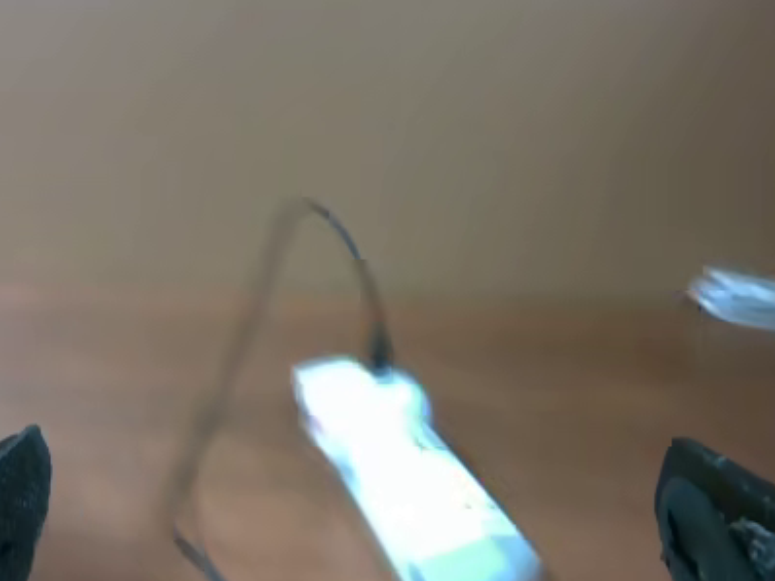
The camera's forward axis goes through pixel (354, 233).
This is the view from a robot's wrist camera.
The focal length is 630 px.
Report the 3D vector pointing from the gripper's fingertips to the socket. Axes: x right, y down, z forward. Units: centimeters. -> [2.7, 10.3, 27.5]
